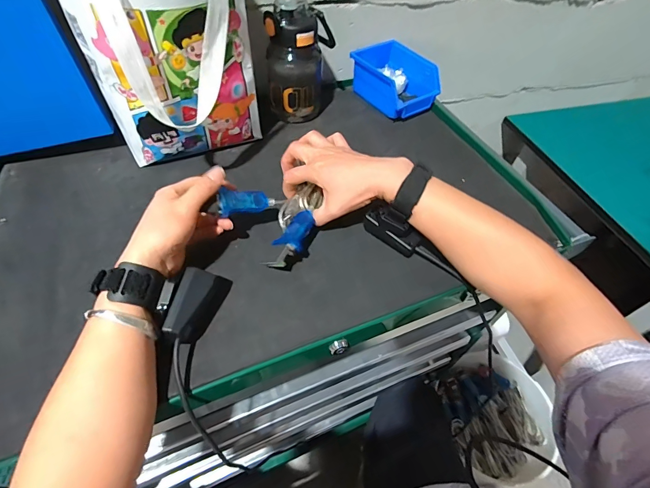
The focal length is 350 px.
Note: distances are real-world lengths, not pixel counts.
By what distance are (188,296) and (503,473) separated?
0.88 meters

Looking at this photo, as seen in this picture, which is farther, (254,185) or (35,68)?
(35,68)

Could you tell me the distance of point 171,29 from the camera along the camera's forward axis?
37.8cm

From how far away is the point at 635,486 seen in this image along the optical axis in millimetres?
209

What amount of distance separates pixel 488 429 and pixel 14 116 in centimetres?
116.4

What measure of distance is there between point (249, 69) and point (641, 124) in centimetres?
87.6

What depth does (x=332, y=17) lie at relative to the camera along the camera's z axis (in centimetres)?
60.4

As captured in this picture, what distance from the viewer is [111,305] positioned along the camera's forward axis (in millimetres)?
302

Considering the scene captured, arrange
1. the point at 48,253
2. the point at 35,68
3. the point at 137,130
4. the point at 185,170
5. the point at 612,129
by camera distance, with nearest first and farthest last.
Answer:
the point at 48,253 < the point at 137,130 < the point at 185,170 < the point at 35,68 < the point at 612,129

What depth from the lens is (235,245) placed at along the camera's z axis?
0.43 meters

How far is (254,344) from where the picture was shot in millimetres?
360

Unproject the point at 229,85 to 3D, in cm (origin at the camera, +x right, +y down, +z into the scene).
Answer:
(-12.5, -20.8, 46.3)

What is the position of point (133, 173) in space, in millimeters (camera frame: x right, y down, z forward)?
(-276, -102, 508)

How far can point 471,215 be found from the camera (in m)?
0.36

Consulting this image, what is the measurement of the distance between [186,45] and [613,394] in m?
0.50

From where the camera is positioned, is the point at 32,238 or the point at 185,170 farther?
the point at 185,170

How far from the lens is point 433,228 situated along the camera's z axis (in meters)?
0.38

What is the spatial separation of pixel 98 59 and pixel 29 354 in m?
0.32

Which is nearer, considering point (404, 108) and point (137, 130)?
point (137, 130)

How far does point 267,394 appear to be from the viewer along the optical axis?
0.48m

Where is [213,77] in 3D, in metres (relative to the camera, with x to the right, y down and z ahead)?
(-0.128, -0.191, 0.405)

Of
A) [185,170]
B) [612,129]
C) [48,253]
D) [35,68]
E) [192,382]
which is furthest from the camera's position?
[612,129]

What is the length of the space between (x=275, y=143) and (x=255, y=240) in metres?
0.21
